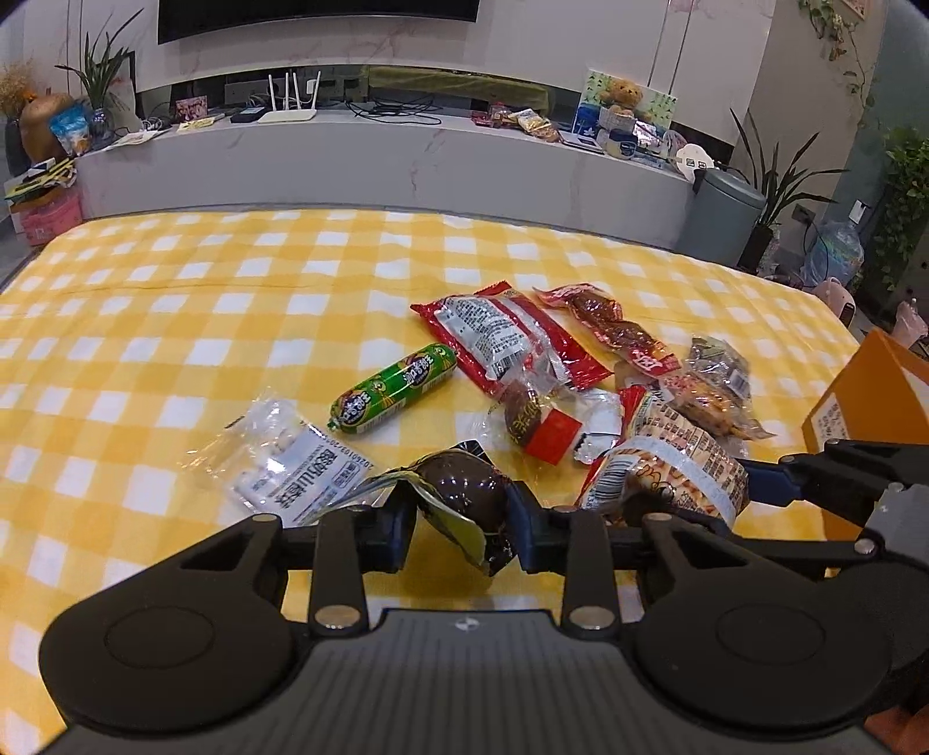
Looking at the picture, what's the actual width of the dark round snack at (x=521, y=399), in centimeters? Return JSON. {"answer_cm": 2.1}
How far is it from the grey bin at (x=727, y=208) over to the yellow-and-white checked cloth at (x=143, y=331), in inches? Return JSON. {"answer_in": 61.1}
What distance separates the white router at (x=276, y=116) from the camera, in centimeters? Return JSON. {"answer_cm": 117.1}
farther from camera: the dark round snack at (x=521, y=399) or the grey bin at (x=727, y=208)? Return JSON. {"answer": "grey bin"}
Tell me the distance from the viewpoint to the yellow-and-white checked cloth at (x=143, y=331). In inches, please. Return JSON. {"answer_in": 10.4}
